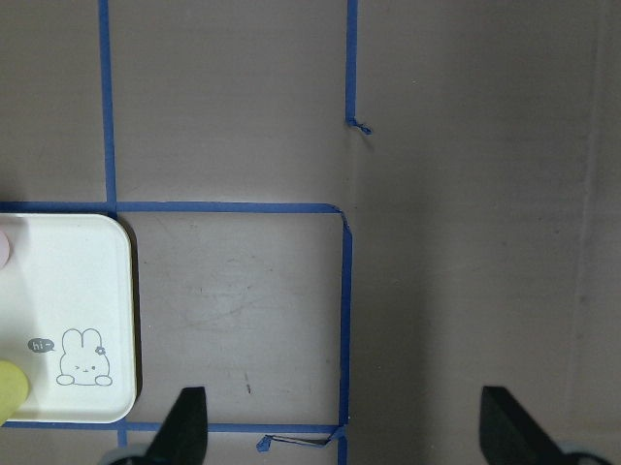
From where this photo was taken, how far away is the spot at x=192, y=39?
Estimated at 43.8 cm.

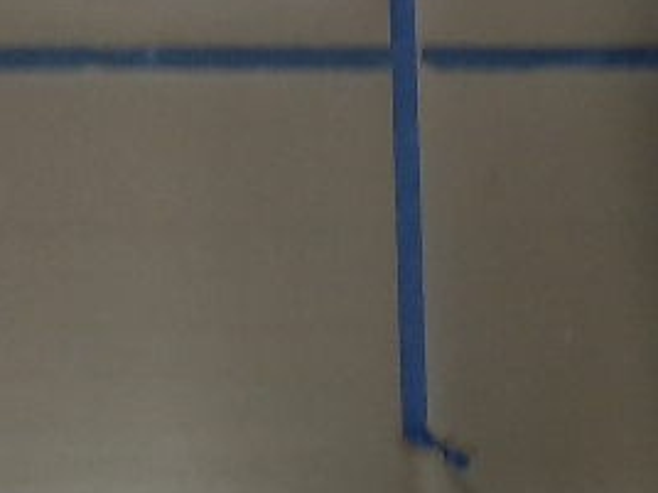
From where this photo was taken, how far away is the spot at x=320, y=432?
Estimated at 43.9 cm.

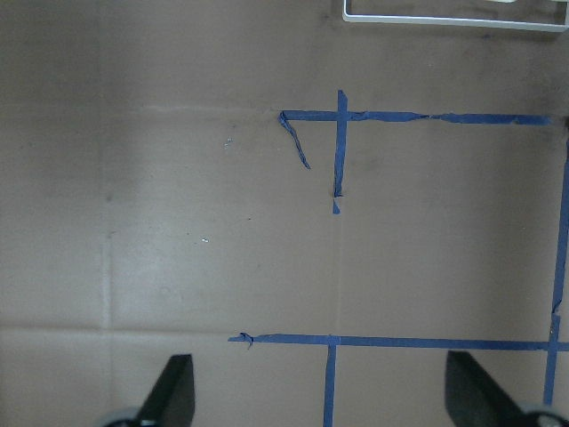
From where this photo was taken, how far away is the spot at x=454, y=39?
Estimated at 42.1 cm.

